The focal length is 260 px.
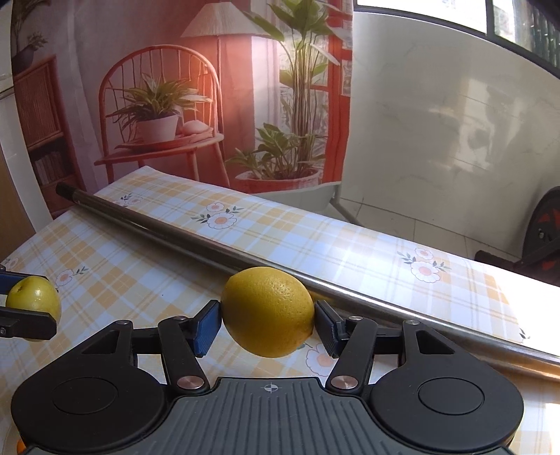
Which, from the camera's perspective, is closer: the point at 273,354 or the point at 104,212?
the point at 273,354

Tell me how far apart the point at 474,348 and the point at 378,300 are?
106 millimetres

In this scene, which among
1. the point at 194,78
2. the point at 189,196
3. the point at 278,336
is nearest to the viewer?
the point at 278,336

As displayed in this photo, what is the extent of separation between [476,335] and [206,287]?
265 mm

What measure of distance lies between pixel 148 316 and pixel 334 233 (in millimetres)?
244

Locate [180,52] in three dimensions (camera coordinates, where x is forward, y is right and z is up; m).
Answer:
(0.606, -0.269, 0.587)

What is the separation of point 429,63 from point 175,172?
44.58 inches

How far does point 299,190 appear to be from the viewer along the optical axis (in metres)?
1.05

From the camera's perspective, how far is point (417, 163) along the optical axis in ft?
3.44

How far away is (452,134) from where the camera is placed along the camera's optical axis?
0.88 meters

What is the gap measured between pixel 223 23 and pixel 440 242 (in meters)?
1.29

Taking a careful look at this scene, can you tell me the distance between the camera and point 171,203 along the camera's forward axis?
40.1 cm

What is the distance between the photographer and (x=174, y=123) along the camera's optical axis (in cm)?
74.3

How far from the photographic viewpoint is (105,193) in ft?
1.46

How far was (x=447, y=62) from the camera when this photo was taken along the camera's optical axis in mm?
703

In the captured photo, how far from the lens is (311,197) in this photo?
1098mm

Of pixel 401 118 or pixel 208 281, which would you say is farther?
pixel 401 118

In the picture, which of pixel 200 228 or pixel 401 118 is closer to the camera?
pixel 200 228

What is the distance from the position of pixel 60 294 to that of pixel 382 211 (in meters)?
1.35

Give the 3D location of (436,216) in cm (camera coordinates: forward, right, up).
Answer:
(114.4, 86.2, 14.6)

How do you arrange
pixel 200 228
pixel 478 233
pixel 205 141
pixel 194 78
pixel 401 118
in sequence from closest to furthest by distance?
pixel 200 228
pixel 194 78
pixel 205 141
pixel 401 118
pixel 478 233

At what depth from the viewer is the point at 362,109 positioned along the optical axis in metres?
1.02

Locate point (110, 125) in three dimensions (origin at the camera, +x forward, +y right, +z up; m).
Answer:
(0.672, -0.513, 0.388)
